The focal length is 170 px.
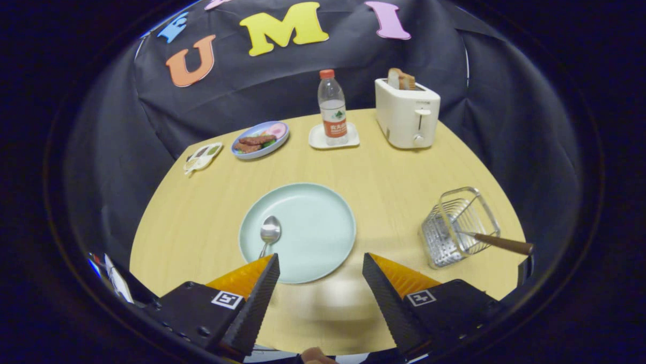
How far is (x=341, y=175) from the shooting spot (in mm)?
387

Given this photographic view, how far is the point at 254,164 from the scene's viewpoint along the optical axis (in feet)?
1.56

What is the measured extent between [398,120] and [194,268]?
597mm

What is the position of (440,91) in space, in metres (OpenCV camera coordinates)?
(0.573, -0.506, 0.576)

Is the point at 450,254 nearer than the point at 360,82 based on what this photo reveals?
Yes

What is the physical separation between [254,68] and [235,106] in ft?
0.74

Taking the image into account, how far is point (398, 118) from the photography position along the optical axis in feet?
1.12

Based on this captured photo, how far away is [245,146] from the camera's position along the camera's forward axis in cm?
50.1

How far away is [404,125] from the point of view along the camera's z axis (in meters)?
0.35

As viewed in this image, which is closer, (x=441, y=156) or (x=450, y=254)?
(x=450, y=254)

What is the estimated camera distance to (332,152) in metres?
0.45

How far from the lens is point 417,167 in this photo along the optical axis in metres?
0.36

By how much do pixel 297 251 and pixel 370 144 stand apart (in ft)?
1.17

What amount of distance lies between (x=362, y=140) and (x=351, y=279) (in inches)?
15.56

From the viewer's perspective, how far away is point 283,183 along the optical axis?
39.6cm

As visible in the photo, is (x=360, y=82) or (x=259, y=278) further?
(x=360, y=82)

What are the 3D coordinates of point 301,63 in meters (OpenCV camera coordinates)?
(-0.085, -0.561, 0.551)
